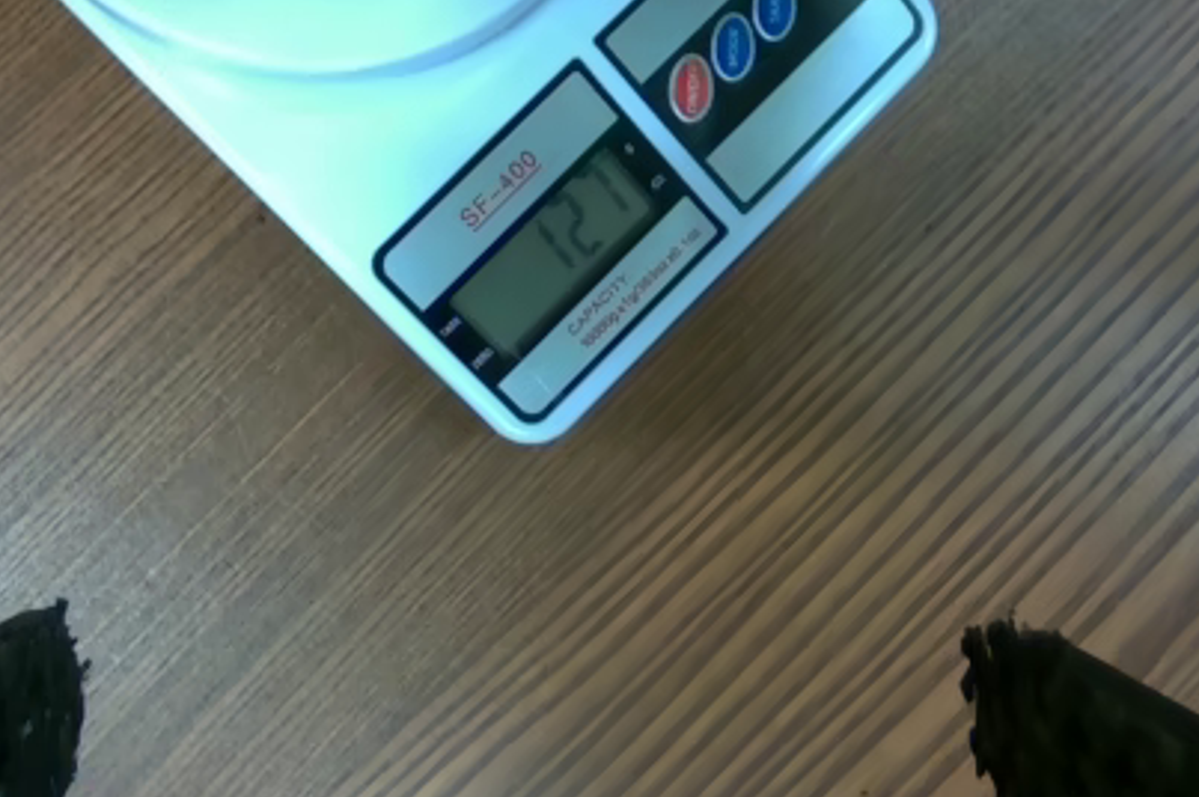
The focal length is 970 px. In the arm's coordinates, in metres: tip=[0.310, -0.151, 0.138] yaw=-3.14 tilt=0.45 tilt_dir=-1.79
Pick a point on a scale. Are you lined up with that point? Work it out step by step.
Scale: pixel (531, 99)
Going straight down, the gripper lands at: (483, 452)
Error right in the picture ≈ 0.009 m
Error up in the picture ≈ 0.084 m
Picture right, in the arm's axes = (cos(yaw), sin(yaw)) = (cos(-3.14), sin(-3.14)) = (-1.000, -0.002)
Picture up, in the arm's axes = (-sin(yaw), cos(yaw)) = (0.002, -1.000)
Move = error right * picture right + error up * picture up = 0.009 * (-1.000, -0.002) + 0.084 * (0.002, -1.000) = (-0.009, -0.084) m
Goal = tip + move = (0.310, -0.151) + (-0.009, -0.084) = (0.301, -0.235) m
Length of the move = sqrt((-0.009)^2 + (-0.084)^2) = 0.084 m
Lined up (within 0.02 m)? 0.084 >= 0.02, so no
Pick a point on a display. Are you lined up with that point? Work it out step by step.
Display: pixel (590, 221)
Going straight down, the gripper lands at: (483, 452)
Error right in the picture ≈ 0.024 m
Error up in the picture ≈ 0.057 m
Picture right, in the arm's axes = (cos(yaw), sin(yaw)) = (cos(-3.14), sin(-3.14)) = (-1.000, -0.002)
Picture up, in the arm's axes = (-sin(yaw), cos(yaw)) = (0.002, -1.000)
Move = error right * picture right + error up * picture up = 0.024 * (-1.000, -0.002) + 0.057 * (0.002, -1.000) = (-0.024, -0.057) m
Goal = tip + move = (0.310, -0.151) + (-0.024, -0.057) = (0.286, -0.208) m
Length of the move = sqrt((-0.024)^2 + (-0.057)^2) = 0.062 m
Lined up (within 0.02 m)? 0.062 >= 0.02, so no
